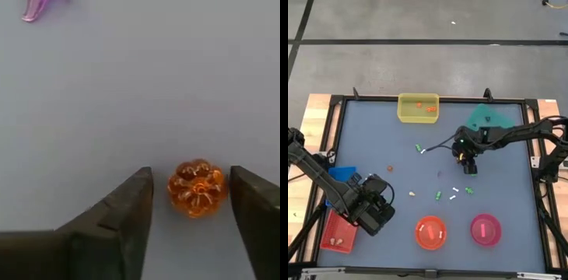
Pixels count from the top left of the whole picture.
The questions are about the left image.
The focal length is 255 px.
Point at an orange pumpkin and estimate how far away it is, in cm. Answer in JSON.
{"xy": [198, 187], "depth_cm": 10.1}
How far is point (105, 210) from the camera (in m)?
0.07
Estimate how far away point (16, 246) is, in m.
0.04
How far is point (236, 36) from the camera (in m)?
0.11
